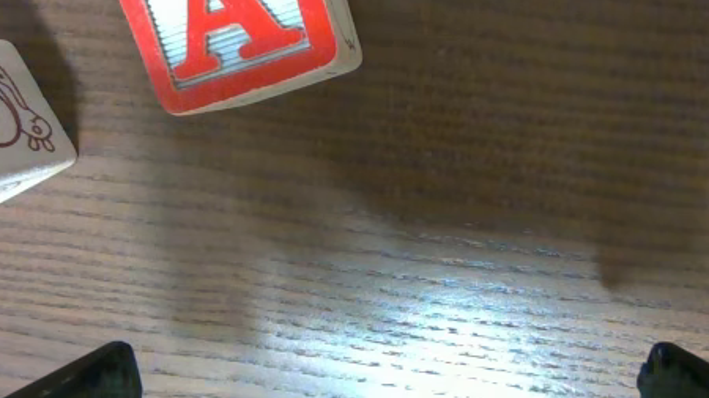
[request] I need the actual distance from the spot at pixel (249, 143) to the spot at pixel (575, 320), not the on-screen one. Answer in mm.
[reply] 82
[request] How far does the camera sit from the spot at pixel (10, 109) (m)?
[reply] 0.106
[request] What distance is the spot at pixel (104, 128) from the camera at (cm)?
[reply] 11.7
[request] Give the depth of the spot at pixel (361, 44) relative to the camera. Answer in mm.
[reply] 105
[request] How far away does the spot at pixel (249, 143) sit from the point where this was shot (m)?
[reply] 0.113
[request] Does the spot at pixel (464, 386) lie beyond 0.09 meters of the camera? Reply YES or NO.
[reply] YES
